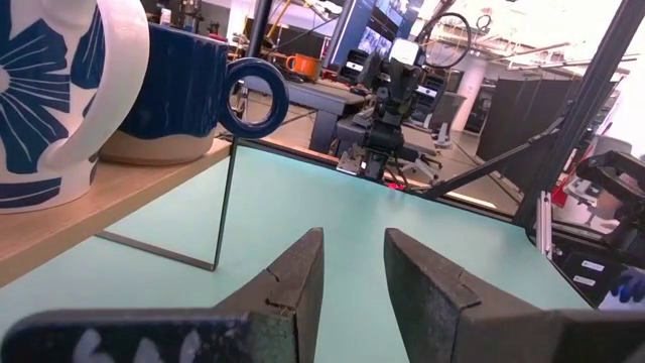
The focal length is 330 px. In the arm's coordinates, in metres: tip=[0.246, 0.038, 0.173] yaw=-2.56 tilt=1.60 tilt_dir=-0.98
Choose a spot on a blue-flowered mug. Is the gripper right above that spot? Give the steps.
Blue-flowered mug: at (45, 96)
Where the gripper would land: below the picture
Error right in the picture ≈ -0.129 m
Error up in the picture ≈ 0.036 m
Picture right, in the arm's axes = (cos(yaw), sin(yaw)) = (cos(-2.56), sin(-2.56)) = (-0.836, -0.549)
Picture up, in the arm's axes = (-sin(yaw), cos(yaw)) = (0.549, -0.836)
Move = error right × picture right + error up × picture up = -0.129 × (-0.836, -0.549) + 0.036 × (0.549, -0.836) = (0.128, 0.041) m
Target = tip + move = (0.246, 0.038) + (0.128, 0.041) = (0.374, 0.079) m
Distance to move = √(0.128² + 0.041²) = 0.134 m
Lined up (within 0.02 m)? 0.134 ≥ 0.02, so no
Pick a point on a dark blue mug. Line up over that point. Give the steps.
Dark blue mug: at (186, 86)
Where the gripper would land: below the picture
Error right in the picture ≈ -0.107 m
Error up in the picture ≈ 0.121 m
Picture right, in the arm's axes = (cos(yaw), sin(yaw)) = (cos(-2.56), sin(-2.56)) = (-0.836, -0.549)
Picture up, in the arm's axes = (-sin(yaw), cos(yaw)) = (0.549, -0.836)
Move = error right × picture right + error up × picture up = -0.107 × (-0.836, -0.549) + 0.121 × (0.549, -0.836) = (0.156, -0.042) m
Target = tip + move = (0.246, 0.038) + (0.156, -0.042) = (0.402, -0.004) m
Distance to move = √(0.156² + (-0.042)²) = 0.162 m
Already lined up (within 0.02 m)? 0.162 ≥ 0.02, so no
